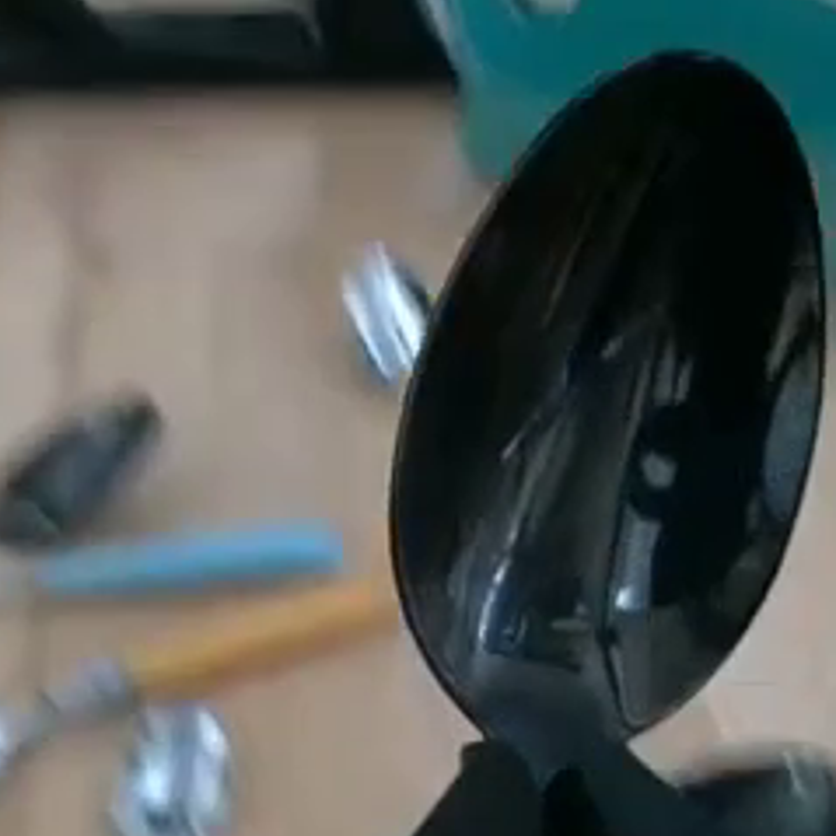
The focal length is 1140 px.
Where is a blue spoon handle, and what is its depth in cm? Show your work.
Location: (253, 554)
Endpoints: (36, 580), (342, 544)
Size in pixels = sqrt((342 - 36)^2 + (580 - 544)^2) = 308 px
Physical size ≈ 9.2 cm
Depth = focal length * physical size / size in pixels = 1140 * 9.2 / 308 = 34.1 cm
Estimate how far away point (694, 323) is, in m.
0.109
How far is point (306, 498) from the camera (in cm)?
37.0
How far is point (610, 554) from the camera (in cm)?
11.2
